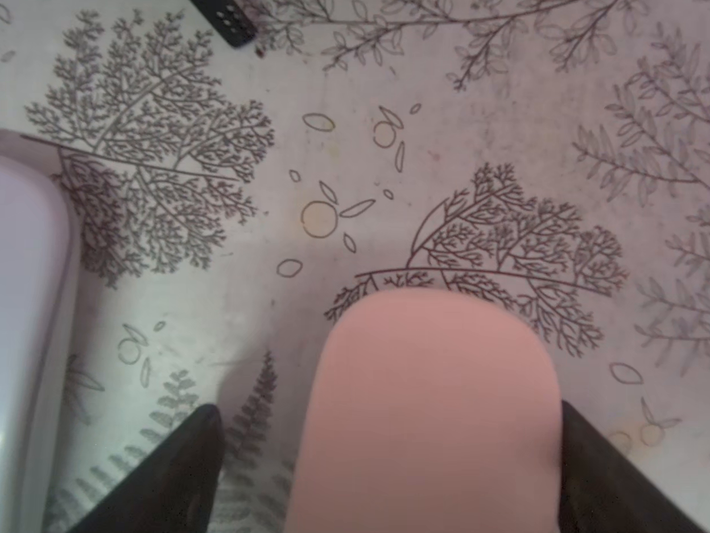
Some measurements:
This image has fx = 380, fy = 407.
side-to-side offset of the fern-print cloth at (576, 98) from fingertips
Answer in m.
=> right 0.049
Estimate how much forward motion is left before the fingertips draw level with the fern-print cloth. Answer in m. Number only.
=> 0.038
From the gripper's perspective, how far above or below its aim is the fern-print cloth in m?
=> up 0.068
